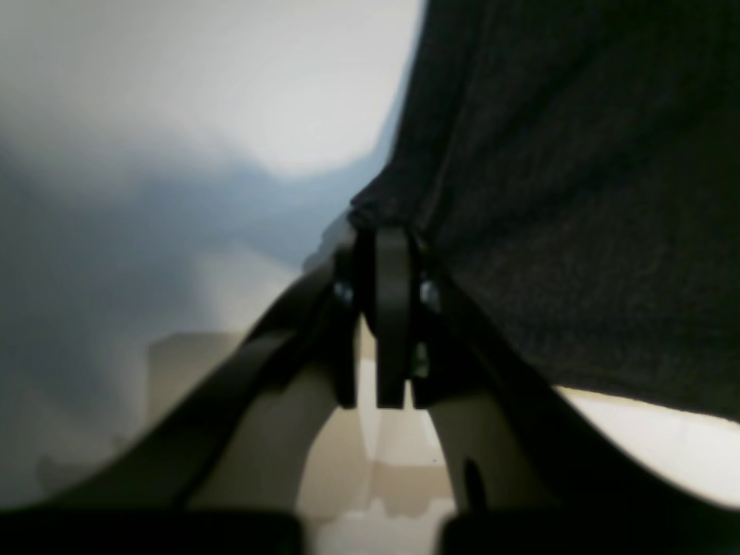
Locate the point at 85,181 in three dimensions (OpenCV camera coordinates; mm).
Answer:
(-123, -41, 183)

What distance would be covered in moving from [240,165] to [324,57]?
55 millimetres

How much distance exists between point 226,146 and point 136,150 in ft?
0.13

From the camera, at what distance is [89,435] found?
18.9 centimetres

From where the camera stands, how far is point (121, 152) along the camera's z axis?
18.1cm

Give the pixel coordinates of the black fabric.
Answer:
(647, 193)

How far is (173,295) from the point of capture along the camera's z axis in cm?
18.2

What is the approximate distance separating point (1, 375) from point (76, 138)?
0.371 ft

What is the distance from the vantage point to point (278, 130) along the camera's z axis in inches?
6.83

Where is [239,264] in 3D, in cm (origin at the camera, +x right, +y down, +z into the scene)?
(-5.5, -0.6, 17.8)

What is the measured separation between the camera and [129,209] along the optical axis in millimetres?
183

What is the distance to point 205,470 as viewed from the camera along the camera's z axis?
0.168 feet

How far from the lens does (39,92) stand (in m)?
0.18

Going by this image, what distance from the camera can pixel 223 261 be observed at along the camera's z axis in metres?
0.18

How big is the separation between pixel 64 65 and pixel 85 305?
0.339 feet
